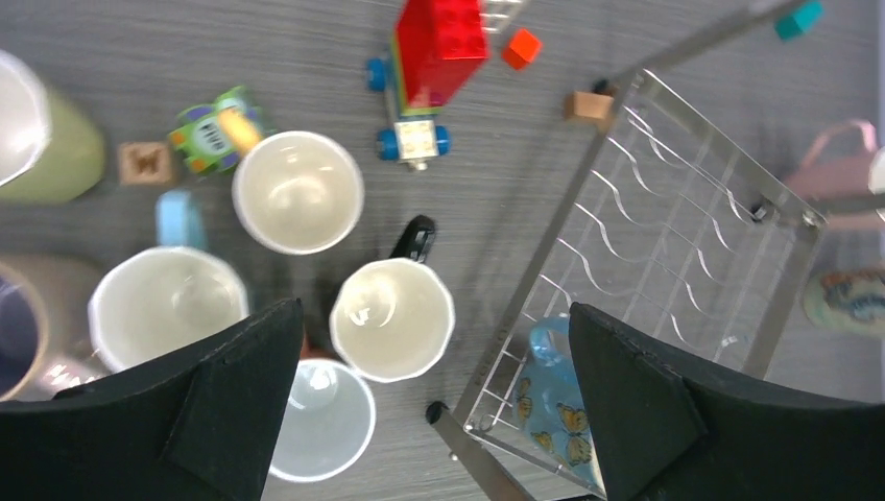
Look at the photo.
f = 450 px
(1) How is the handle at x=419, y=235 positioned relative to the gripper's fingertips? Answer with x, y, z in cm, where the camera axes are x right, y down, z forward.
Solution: -1.4, -3.1, 17.6
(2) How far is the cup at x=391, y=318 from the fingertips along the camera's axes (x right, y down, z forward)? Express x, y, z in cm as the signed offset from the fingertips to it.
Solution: -3.4, 3.0, 18.1
